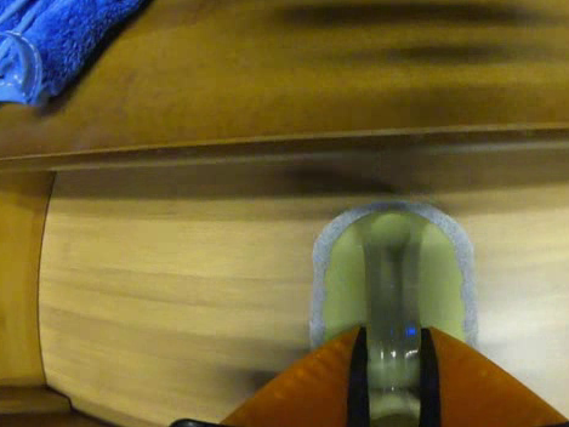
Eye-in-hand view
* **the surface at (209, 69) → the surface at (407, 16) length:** 6 centimeters.
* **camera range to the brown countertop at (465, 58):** 9 centimeters.
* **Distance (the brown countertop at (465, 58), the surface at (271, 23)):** 6 centimeters.
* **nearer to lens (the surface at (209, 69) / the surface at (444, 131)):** The surface at (444, 131).
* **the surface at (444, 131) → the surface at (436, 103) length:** 1 centimeter.
